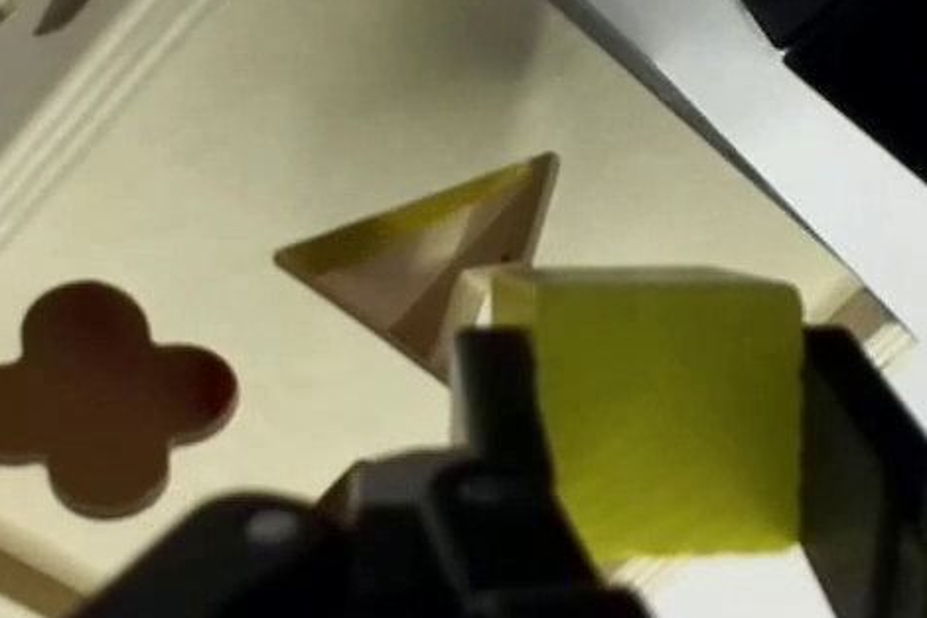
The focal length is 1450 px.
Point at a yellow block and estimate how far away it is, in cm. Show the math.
Location: (667, 344)
Edges: (631, 269), (631, 557)
Apparent size = 557 - 269 = 288 px
Real size ≈ 3.2 cm
Depth = focal length × real size / apparent size = 1450 × 3.2 / 288 = 16.1 cm
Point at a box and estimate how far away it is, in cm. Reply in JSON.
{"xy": [257, 113], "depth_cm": 21.9}
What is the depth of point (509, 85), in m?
0.22
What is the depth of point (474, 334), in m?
0.16
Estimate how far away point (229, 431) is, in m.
0.25
